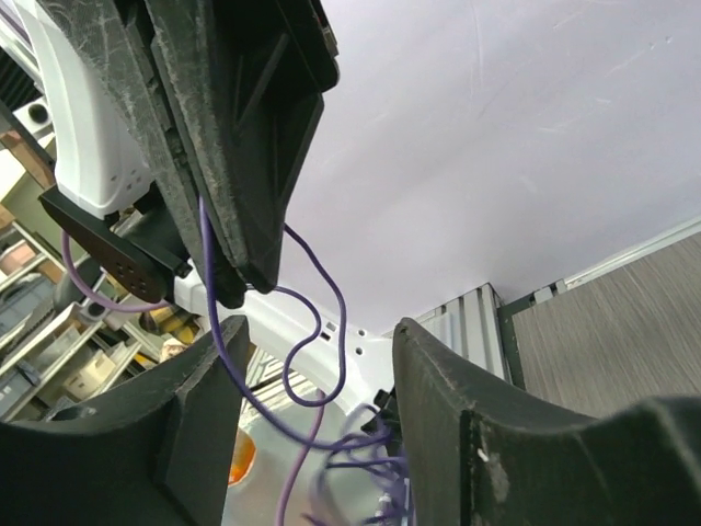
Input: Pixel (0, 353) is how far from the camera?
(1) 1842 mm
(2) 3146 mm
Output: (2)
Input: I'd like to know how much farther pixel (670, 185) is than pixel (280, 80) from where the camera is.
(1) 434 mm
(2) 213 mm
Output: (1)
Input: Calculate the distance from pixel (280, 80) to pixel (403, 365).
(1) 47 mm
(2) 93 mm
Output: (2)
